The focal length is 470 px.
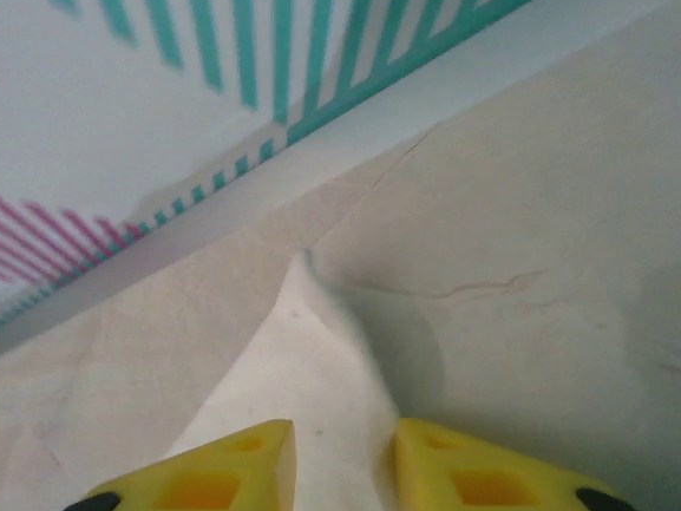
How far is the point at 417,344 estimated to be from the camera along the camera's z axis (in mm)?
100

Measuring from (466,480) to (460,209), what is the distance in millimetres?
53

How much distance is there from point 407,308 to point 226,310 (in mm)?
61

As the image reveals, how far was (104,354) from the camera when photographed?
176 millimetres

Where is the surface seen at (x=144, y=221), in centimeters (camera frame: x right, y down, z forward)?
(-8.0, -1.4, 18.9)

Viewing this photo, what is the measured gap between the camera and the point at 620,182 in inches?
3.19

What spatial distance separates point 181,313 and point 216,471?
88mm

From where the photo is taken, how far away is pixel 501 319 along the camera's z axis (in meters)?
0.090

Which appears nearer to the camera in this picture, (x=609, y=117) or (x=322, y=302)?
(x=609, y=117)

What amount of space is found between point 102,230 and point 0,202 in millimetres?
39

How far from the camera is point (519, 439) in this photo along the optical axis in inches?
3.34

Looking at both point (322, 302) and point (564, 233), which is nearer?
point (564, 233)

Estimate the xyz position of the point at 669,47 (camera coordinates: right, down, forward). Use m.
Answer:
(0.056, -0.035, 0.080)

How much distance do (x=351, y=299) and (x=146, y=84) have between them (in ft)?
0.247

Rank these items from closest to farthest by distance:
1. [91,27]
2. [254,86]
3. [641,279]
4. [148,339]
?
[641,279] → [91,27] → [254,86] → [148,339]

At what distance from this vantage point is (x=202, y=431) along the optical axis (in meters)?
0.135

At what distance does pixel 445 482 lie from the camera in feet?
0.213

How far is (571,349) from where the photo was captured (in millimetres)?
82

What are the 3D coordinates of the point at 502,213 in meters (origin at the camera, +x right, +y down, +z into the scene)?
(0.032, -0.008, 0.093)

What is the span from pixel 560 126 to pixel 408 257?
39 mm

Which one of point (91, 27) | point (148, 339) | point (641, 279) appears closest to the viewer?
point (641, 279)

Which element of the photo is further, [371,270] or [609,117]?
[371,270]

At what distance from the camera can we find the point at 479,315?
9.3cm
